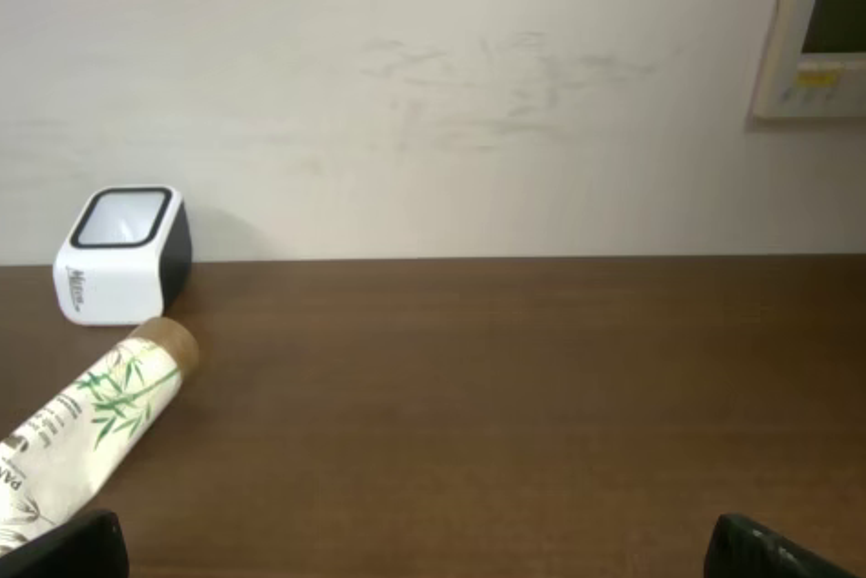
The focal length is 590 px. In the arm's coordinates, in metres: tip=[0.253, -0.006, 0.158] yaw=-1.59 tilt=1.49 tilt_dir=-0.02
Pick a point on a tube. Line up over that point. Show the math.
Tube: pixel (42, 473)
Where the gripper would land: below the picture
Error right in the picture ≈ -0.192 m
Error up in the picture ≈ 0.157 m
Picture right, in the arm's axes = (cos(yaw), sin(yaw)) = (cos(-1.59), sin(-1.59)) = (-0.019, -1.000)
Picture up, in the arm's axes = (-sin(yaw), cos(yaw)) = (1.000, -0.019)
Move = error right × picture right + error up × picture up = -0.192 × (-0.019, -1.000) + 0.157 × (1.000, -0.019) = (0.161, 0.189) m
Goal = tip + move = (0.253, -0.006) + (0.161, 0.189) = (0.414, 0.183) m
Distance to move = √(0.161² + 0.189²) = 0.248 m
Lined up before the move (within 0.02 m)? 0.248 ≥ 0.02, so no
